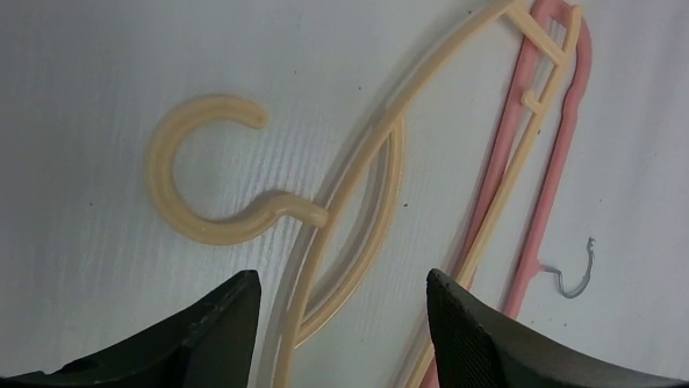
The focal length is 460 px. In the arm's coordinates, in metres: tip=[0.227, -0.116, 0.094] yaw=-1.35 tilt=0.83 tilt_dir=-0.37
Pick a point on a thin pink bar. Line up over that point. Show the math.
Thin pink bar: at (551, 7)
Spot straight below the gripper: (252, 233)
Offset right in the image ≈ 0.196 m
Offset up in the image ≈ 0.122 m
Image right, in the arm's axes = (cos(yaw), sin(yaw)) = (cos(-1.35), sin(-1.35)) = (0.219, -0.976)
Image up, in the arm's axes = (-sin(yaw), cos(yaw)) = (0.976, 0.219)
Move = offset right × image right + offset up × image up = 0.196 × (0.219, -0.976) + 0.122 × (0.976, 0.219) = (0.162, -0.165) m
Goal = tip + move = (0.227, -0.116) + (0.162, -0.165) = (0.389, -0.281) m
Length of the move = √(0.162² + (-0.165)²) = 0.231 m
Lined up to begin with (within 0.02 m)? 0.231 ≥ 0.02, so no
